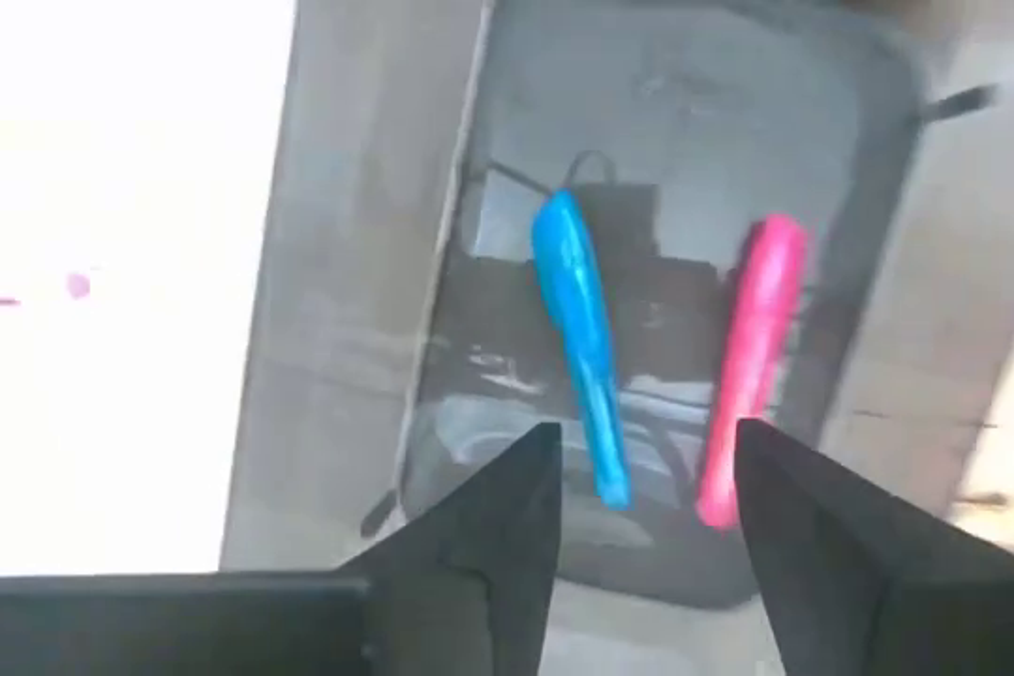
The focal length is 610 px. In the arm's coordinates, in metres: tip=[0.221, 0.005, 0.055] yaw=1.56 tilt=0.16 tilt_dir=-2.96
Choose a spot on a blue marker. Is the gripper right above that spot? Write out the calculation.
Blue marker: at (579, 342)
Going straight down, the gripper lands at: (639, 356)
Gap right in the image ≈ -0.016 m
Gap up in the image ≈ 0.007 m
Image right, in the arm's axes = (cos(yaw), sin(yaw)) = (cos(1.56), sin(1.56)) = (0.011, 1.000)
Image up, in the arm's axes = (-sin(yaw), cos(yaw)) = (-1.000, 0.011)
Move = gap right × image right + gap up × image up = -0.016 × (0.011, 1.000) + 0.007 × (-1.000, 0.011) = (-0.007, -0.016) m
New position = tip + move = (0.221, 0.005) + (-0.007, -0.016) = (0.214, -0.011) m
Distance to move = √((-0.007)² + (-0.016)²) = 0.017 m
Lined up (within 0.02 m)? 0.017 < 0.02, so yes
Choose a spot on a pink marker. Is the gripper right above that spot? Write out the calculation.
Pink marker: at (750, 357)
Going straight down, the gripper lands at: (639, 356)
Gap right in the image ≈ 0.031 m
Gap up in the image ≈ 0.001 m
Image right, in the arm's axes = (cos(yaw), sin(yaw)) = (cos(1.56), sin(1.56)) = (0.011, 1.000)
Image up, in the arm's axes = (-sin(yaw), cos(yaw)) = (-1.000, 0.011)
Move = gap right × image right + gap up × image up = 0.031 × (0.011, 1.000) + 0.001 × (-1.000, 0.011) = (-0.001, 0.031) m
New position = tip + move = (0.221, 0.005) + (-0.001, 0.031) = (0.220, 0.036) m
Distance to move = √((-0.001)² + 0.031²) = 0.031 m
Lined up (within 0.02 m)? 0.031 ≥ 0.02, so no
